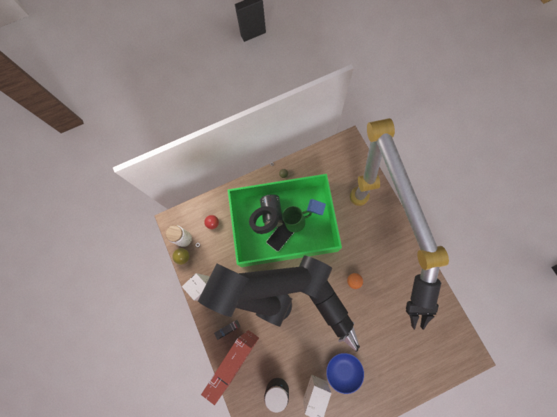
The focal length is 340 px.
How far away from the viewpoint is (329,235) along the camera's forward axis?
1.409 meters

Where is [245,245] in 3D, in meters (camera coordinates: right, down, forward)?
(-0.137, 0.155, 1.413)

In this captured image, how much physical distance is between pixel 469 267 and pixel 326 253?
123.9 centimetres

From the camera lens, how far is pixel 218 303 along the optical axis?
802mm

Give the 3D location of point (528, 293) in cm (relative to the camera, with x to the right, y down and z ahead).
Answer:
(151.3, 51.6, 205.9)

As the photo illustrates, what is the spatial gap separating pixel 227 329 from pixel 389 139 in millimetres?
875

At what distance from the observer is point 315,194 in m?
1.457

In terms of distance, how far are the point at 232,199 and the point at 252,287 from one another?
59.1 cm

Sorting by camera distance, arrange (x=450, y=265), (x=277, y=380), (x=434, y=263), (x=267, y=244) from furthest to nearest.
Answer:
(x=450, y=265), (x=267, y=244), (x=277, y=380), (x=434, y=263)

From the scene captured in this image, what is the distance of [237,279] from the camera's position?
821 mm

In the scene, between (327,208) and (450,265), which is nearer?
(327,208)

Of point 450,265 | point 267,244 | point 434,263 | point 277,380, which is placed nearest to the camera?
point 434,263

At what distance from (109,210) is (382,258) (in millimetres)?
1816

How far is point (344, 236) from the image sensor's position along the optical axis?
4.624 ft

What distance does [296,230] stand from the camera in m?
1.374

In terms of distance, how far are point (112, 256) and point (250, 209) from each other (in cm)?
126.5

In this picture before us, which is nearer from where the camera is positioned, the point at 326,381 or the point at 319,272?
the point at 319,272

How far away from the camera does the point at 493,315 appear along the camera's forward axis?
6.679ft

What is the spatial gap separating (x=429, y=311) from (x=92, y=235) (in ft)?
6.864

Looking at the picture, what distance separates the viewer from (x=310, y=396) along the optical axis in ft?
3.695

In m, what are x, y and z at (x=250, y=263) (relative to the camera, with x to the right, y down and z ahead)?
(-0.107, 0.208, 1.296)

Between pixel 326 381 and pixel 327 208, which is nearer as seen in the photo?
pixel 326 381

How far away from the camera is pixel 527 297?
2.054 metres
